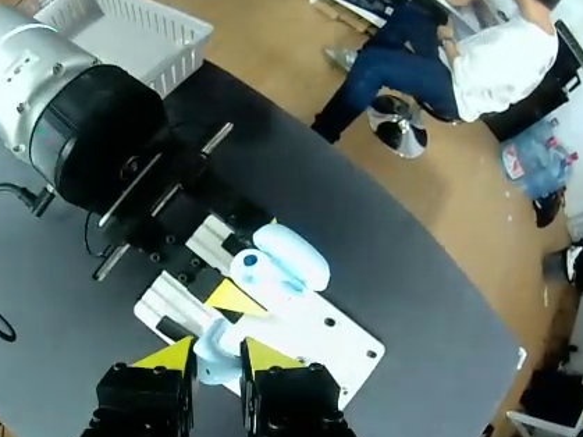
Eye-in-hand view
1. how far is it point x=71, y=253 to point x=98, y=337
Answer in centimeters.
Around 11.6 centimeters.
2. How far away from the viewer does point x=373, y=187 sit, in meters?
I'd estimate 0.426 meters.
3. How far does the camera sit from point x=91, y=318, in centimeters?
Close to 29.0 centimeters.
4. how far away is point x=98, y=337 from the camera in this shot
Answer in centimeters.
Depth: 28.7 centimeters.
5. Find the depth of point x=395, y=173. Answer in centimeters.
Depth: 137.8 centimeters.
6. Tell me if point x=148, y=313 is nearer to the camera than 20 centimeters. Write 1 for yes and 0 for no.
0
